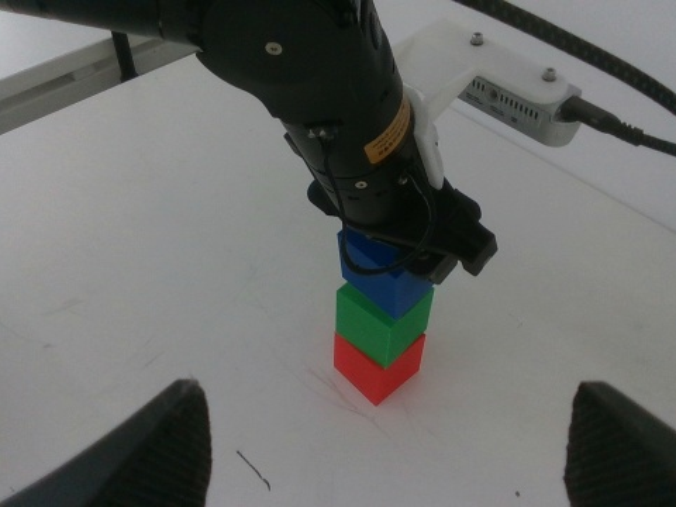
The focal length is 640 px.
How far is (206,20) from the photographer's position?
204 mm

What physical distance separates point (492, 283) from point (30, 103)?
0.604 m

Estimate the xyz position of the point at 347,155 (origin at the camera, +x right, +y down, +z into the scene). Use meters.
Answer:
(0.004, -0.041, 0.266)

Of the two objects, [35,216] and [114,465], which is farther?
[35,216]

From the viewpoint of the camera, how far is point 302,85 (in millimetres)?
222

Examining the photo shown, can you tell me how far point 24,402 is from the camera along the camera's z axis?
1.640 ft

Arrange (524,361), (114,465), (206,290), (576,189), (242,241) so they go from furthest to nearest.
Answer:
(576,189) → (242,241) → (206,290) → (524,361) → (114,465)

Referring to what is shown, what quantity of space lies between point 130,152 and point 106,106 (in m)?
0.092

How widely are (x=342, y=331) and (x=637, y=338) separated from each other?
0.885ft

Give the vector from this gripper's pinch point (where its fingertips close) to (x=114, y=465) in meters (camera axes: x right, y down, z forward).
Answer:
(-0.040, -0.004, -0.034)

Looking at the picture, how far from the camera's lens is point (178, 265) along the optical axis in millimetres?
593

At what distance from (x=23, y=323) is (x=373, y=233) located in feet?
1.197

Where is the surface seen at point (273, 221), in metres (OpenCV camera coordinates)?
(-0.063, -0.031, 0.632)

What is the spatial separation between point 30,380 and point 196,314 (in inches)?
5.34

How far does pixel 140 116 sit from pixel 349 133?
54.7cm

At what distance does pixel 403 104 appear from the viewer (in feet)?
0.877

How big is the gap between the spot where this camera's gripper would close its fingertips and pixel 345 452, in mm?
377

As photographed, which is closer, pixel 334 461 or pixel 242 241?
pixel 334 461

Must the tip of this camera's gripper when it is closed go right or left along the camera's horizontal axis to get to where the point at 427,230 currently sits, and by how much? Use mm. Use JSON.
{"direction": "right", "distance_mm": 34}

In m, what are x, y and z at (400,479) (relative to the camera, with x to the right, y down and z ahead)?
(0.046, 0.165, 0.464)

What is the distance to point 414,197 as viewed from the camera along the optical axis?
314 mm

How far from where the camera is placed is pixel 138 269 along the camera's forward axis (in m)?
0.588

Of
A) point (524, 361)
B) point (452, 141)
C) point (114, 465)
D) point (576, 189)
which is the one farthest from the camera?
point (452, 141)

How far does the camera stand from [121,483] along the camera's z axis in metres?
0.081

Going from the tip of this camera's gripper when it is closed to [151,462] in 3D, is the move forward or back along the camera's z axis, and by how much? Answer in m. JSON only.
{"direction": "back", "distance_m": 0.029}

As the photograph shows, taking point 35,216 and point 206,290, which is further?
point 35,216

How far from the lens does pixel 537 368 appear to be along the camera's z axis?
52.9 centimetres
